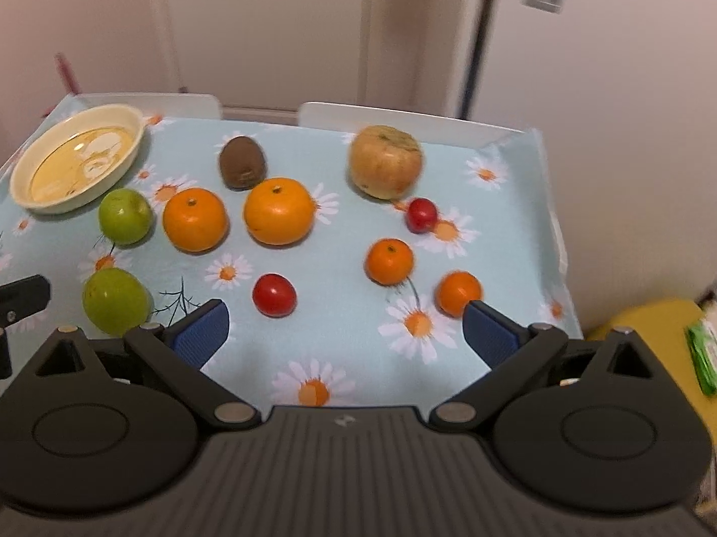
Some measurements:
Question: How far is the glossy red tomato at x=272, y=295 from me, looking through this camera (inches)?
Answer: 10.4

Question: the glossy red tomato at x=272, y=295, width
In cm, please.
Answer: 3.3

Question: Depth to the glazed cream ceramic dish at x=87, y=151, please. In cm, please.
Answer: 40.9

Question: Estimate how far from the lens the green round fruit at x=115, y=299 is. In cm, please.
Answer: 23.1

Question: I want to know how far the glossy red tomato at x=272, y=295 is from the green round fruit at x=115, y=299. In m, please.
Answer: 0.118

